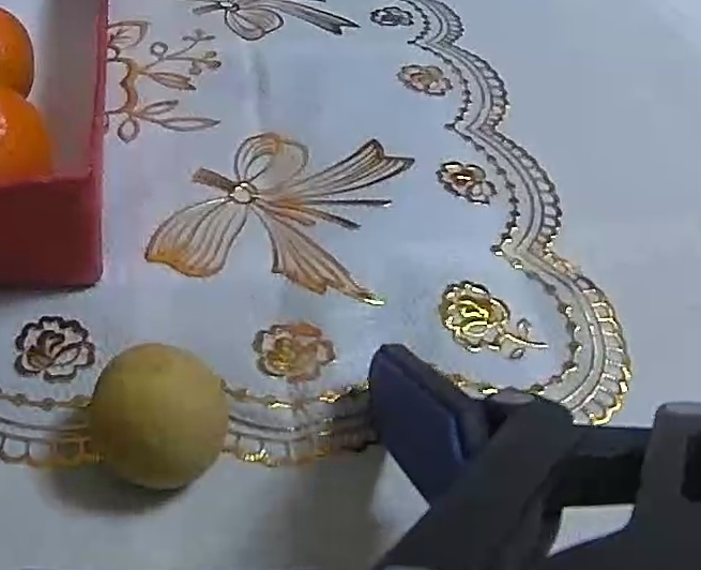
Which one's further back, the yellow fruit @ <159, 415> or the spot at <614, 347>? spot at <614, 347>
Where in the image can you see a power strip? Not in this picture
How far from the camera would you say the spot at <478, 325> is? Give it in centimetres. 19.4
